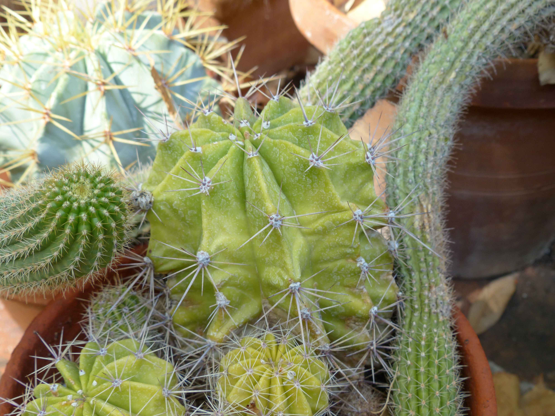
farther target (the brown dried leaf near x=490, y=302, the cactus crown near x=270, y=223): the brown dried leaf
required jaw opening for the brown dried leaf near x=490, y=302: 0.9 in
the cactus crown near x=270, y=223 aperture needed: 4.5 in
